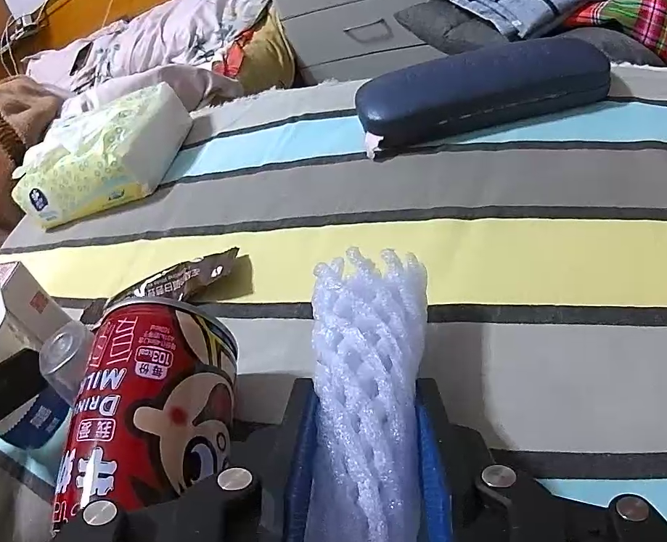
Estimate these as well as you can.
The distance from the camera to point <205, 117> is 13.3in.
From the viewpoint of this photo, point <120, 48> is 43.3in away.
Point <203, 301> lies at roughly 7.6in from the camera.
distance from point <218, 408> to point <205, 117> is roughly 11.0in
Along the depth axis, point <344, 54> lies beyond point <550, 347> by 33.3in.
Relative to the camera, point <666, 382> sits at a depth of 4.0in.
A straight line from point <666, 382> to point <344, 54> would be 40.5in long.
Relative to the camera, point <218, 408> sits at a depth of 4.8in.
